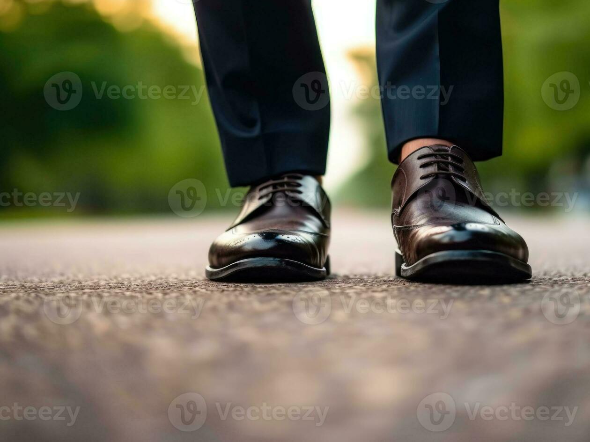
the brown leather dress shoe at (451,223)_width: 9 cm
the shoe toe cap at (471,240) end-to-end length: 9 cm
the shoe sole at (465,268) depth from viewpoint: 76 cm
